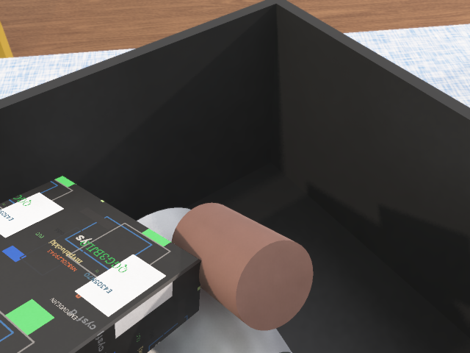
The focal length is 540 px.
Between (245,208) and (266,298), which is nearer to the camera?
(266,298)

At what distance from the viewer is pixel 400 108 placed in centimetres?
24.5

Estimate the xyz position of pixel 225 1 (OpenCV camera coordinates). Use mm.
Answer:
(-32, -606, 1866)

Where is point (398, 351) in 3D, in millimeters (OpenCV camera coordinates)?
(82, 88, 271)

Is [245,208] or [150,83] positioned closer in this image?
[150,83]

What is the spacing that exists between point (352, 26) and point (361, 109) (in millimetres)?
1560

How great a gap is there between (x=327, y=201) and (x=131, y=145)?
0.12 meters

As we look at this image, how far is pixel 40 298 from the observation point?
0.17m

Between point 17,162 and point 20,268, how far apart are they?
0.253 feet

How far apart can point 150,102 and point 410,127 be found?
12.7cm

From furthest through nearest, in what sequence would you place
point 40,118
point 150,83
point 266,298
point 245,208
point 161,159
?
point 245,208 → point 161,159 → point 150,83 → point 40,118 → point 266,298

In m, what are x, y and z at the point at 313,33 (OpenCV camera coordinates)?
(0.040, -0.072, 0.272)

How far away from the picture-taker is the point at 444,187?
243mm

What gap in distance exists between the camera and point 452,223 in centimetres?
24.9

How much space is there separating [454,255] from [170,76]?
165 millimetres

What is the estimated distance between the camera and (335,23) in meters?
1.75

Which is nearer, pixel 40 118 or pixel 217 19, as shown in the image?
pixel 40 118

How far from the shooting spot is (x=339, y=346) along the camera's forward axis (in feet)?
0.90

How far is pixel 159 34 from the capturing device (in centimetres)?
171.9

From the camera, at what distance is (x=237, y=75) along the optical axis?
0.988ft

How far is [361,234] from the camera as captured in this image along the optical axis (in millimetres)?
316

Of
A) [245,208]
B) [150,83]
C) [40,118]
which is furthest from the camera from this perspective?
[245,208]

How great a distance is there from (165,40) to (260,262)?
0.13 metres
